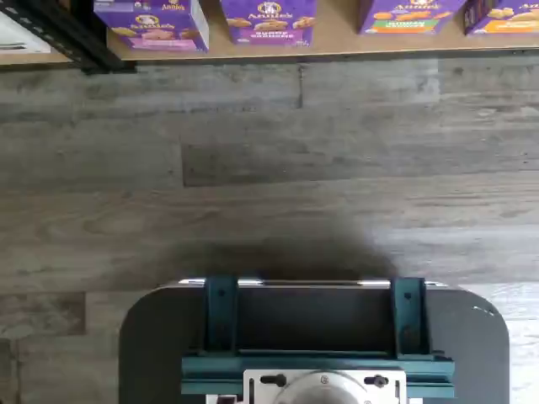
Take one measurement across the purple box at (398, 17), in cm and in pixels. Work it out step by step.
Real span: about 14.1 cm
Opposite edges: (365, 17), (452, 17)
Apparent span = 452 - 365 = 87 px
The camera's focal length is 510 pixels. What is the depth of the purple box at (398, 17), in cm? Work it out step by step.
Distance = focal length * real span / apparent span = 510 * 14.1 / 87 = 82.7 cm
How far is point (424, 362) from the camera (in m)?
0.591
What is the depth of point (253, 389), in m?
0.579
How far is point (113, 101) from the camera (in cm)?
100.1
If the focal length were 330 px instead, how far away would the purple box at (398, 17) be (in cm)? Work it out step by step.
Distance = focal length * real span / apparent span = 330 * 14.1 / 87 = 53.5 cm
